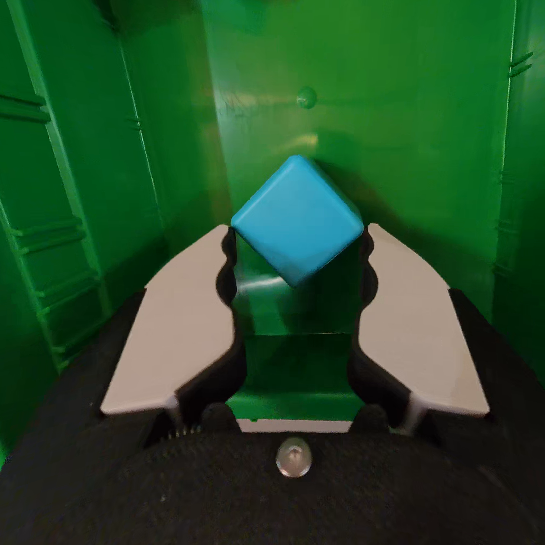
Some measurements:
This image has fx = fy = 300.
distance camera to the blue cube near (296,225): 12 cm
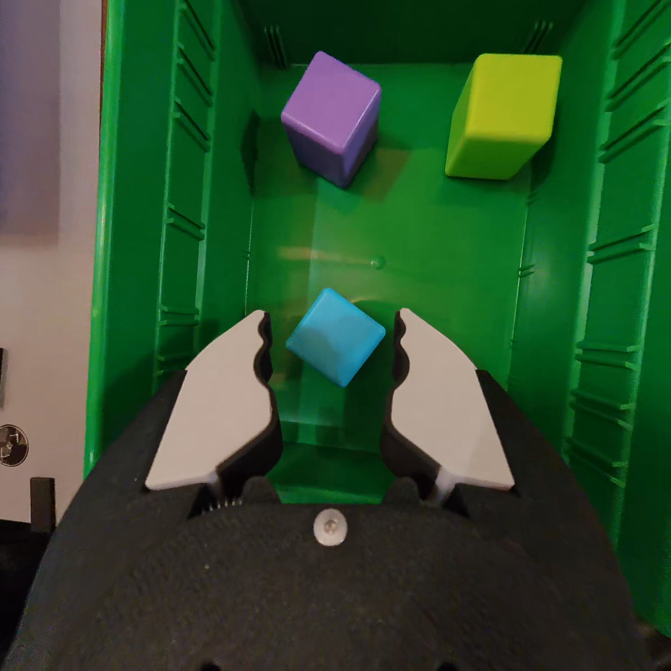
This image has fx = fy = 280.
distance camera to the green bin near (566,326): 14 cm
